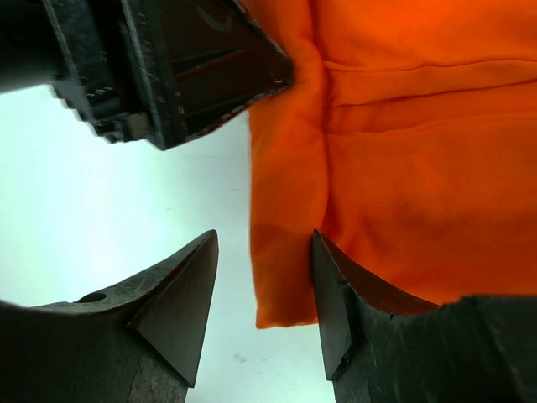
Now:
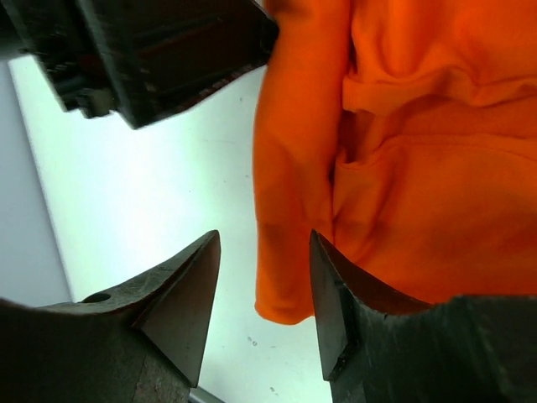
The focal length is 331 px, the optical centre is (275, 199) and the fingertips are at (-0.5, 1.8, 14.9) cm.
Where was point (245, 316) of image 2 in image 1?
[232, 333]
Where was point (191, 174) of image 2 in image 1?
[170, 192]
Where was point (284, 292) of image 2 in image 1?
[283, 295]
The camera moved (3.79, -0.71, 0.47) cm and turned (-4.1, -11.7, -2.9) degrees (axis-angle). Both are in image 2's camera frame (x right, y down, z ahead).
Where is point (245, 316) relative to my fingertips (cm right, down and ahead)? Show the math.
Same point in image 1: (232, 333)
Lens distortion: small
Without the rotation = (232, 333) rotated by (4.1, 11.7, 2.9) degrees = (294, 305)
Shift in x = 294 - 245 = 49 px
Pixels from centre = 294 - 275 = 19 px
Depth = (focal length * move right - pixels from centre * move ahead) / shift = (331 * 3.79 - 19 * 0.47) / 49 = (1254.49 - 8.93) / 49 = 1245.56 / 49 = 25.4 cm
Right of the camera = (x - centre x) * depth / focal length = (245 - 275) * 25.4 / 331 = -2.3 cm
Down from the camera = (y - centre y) * depth / focal length = (316 - 199) * 25.4 / 331 = 9.0 cm
Offset = (right, down, depth) - fingertips = (-2.3, 9.0, 25.4) - (-0.5, 1.8, 14.9) = (-1.8, 7.2, 10.5) cm
Would the fingertips close on that exact spot? no
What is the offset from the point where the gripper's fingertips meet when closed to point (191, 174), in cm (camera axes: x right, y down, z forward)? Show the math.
Same point in image 1: (170, 192)
Lens distortion: small
Without the rotation = (170, 192) rotated by (4.1, 11.7, 2.9) degrees = (242, 166)
Shift in x = 242 - 191 = 51 px
Pixels from centre = 242 - 275 = -33 px
Depth = (focal length * move right - pixels from centre * move ahead) / shift = (331 * 3.79 - (-33) * 0.47) / 51 = (1254.49 - (-15.51)) / 51 = 1270 / 51 = 24.9 cm
Right of the camera = (x - centre x) * depth / focal length = (191 - 275) * 24.9 / 331 = -6.3 cm
Down from the camera = (y - centre y) * depth / focal length = (174 - 199) * 24.9 / 331 = -1.9 cm
Offset = (right, down, depth) - fingertips = (-6.3, -1.9, 24.9) - (-0.5, 1.8, 14.9) = (-5.8, -3.7, 10.0) cm
Would the fingertips close on that exact spot? no
